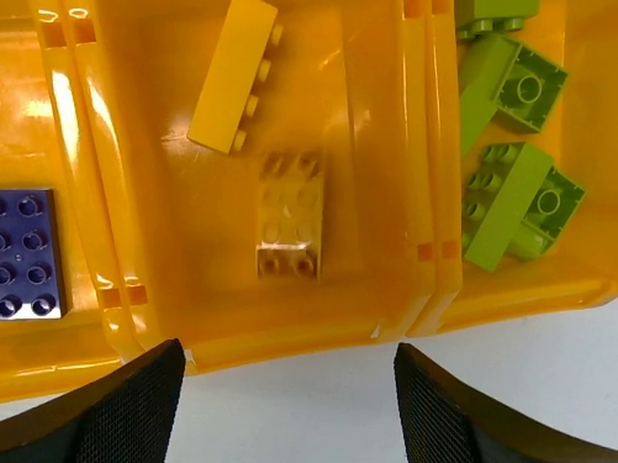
In the photo, the small lime green plastic brick at x=482, y=11 is found to the right of the gripper.
To line up with the lego at x=16, y=217, the gripper must shift left.
The camera sees the lego at x=16, y=217 at a depth of 226 mm.
Only counting the approach direction, the small lime green plastic brick at x=482, y=11 is forward of the fingertip plane by 148 mm.
